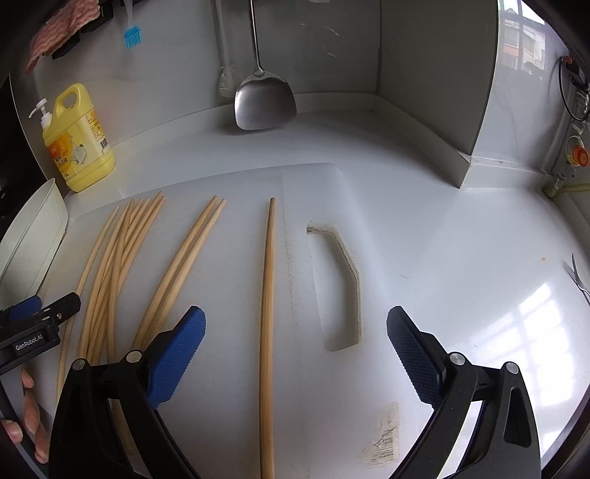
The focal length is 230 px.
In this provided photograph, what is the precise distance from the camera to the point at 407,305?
14.0 centimetres

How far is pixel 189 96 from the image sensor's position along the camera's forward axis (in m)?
0.31

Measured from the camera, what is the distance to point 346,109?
37.3cm

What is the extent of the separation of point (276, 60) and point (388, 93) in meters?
0.21

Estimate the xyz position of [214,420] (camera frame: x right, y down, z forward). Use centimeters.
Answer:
(-4.5, 9.3, 9.3)

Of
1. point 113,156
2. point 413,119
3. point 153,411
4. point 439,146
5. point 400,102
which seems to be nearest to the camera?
point 153,411

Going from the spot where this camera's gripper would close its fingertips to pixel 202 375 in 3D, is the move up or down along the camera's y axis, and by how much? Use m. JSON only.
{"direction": "down", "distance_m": 0.035}

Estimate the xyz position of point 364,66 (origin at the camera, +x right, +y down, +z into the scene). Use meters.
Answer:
(0.128, -0.353, 0.312)

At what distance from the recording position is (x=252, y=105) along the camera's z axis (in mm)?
287

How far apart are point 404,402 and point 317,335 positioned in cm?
6.6

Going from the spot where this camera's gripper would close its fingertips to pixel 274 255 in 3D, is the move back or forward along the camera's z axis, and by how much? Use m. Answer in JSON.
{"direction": "forward", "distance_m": 0.029}

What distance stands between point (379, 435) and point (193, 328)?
112 mm

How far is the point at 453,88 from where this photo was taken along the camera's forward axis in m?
0.18

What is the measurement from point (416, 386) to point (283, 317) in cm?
8.4

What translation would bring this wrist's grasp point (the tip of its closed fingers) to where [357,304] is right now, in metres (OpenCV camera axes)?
(0.037, -0.003, 0.007)

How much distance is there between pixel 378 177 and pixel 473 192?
0.14 meters

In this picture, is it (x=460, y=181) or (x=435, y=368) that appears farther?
(x=460, y=181)

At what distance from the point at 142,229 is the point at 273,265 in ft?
0.44

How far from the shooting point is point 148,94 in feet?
0.92

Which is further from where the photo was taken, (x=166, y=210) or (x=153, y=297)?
(x=166, y=210)

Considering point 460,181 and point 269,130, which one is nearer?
point 460,181

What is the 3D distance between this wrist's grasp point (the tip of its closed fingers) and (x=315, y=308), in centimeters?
1.1

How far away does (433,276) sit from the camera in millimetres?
152

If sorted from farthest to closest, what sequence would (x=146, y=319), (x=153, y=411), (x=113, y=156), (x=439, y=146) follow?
(x=113, y=156) → (x=439, y=146) → (x=146, y=319) → (x=153, y=411)

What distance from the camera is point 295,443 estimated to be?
8.6 cm

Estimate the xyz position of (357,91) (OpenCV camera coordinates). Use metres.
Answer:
(0.118, -0.311, 0.351)

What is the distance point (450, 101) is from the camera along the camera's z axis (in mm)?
192
